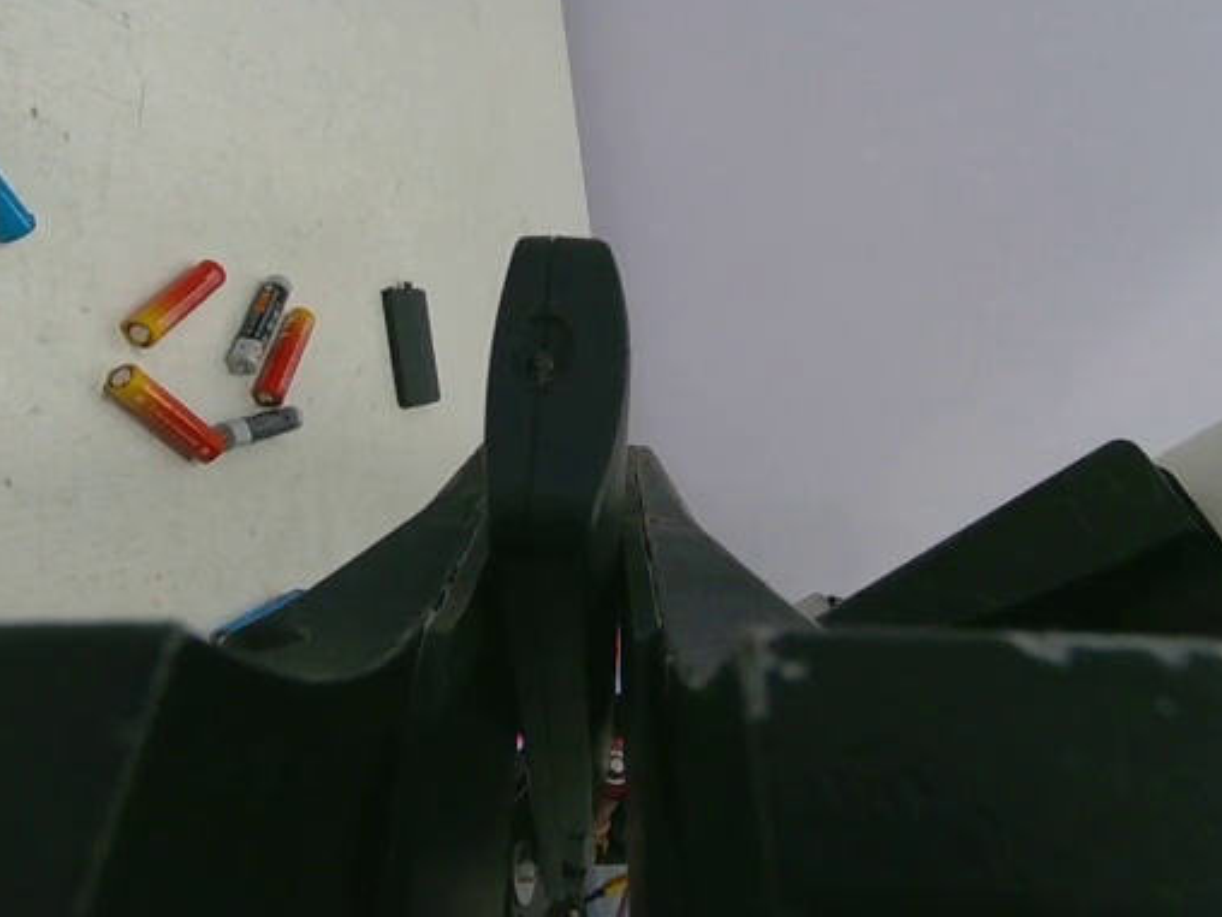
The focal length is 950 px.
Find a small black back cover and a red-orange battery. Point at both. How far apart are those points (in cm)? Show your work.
Small black back cover: at (405, 302), depth: about 45.2 cm
Red-orange battery: at (270, 386), depth: about 33.2 cm
Offset in the image plane: about 4.2 cm
Depth offset = 45.2 - 33.2 = 12.0 cm
Straight-line distance = sqrt(offset in the image plane^2 + depth offset^2) = sqrt(4.2^2 + 12.0^2) = 12.7 cm
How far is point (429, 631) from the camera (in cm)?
7.5
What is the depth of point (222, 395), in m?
0.317
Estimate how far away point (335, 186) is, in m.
0.413
